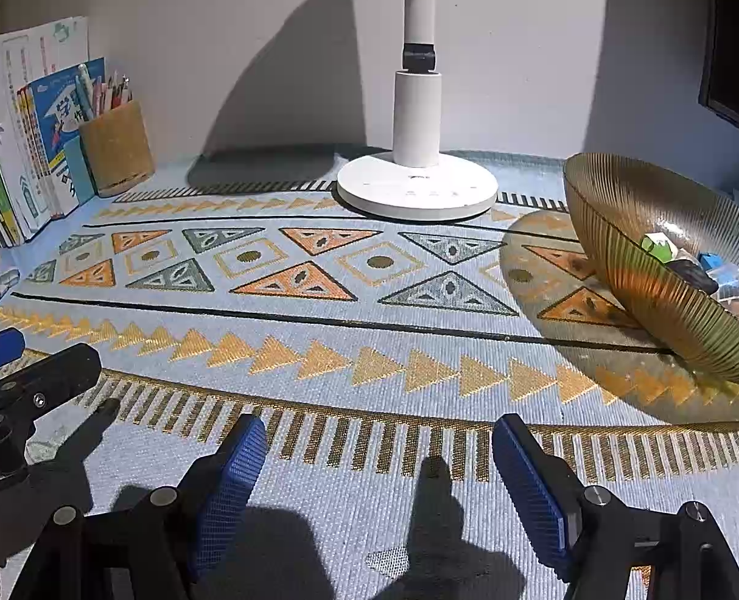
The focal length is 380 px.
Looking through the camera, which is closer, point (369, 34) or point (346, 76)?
point (369, 34)

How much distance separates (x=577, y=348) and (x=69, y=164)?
61.4 centimetres

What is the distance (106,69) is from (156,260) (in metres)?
0.40

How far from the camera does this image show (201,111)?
0.43 metres

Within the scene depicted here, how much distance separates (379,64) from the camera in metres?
0.37

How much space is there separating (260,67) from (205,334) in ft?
1.18

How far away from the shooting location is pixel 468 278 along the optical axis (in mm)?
246

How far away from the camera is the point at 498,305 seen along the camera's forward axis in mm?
223

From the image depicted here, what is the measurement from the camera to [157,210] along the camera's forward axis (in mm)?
360

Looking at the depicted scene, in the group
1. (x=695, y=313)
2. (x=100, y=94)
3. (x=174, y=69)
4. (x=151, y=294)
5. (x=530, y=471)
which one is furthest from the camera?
(x=174, y=69)

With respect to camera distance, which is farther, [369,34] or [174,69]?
[174,69]

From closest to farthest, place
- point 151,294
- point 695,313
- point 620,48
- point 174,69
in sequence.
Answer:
point 695,313, point 151,294, point 620,48, point 174,69

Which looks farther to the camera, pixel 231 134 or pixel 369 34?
pixel 231 134

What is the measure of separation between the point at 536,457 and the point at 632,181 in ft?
1.06

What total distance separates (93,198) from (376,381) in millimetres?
520

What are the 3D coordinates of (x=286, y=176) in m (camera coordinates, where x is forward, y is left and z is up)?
(0.402, 0.093, 0.140)

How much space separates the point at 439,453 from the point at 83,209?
1.750ft

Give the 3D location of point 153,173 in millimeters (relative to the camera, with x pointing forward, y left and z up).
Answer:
(468, 318, 191)

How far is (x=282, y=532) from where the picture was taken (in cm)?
12.1

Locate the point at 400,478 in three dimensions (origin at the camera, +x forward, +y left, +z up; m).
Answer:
(0.140, -0.012, -0.072)

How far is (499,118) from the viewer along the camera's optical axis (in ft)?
1.27

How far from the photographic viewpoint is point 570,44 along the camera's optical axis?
306mm

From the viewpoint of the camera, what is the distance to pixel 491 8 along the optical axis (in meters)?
0.30
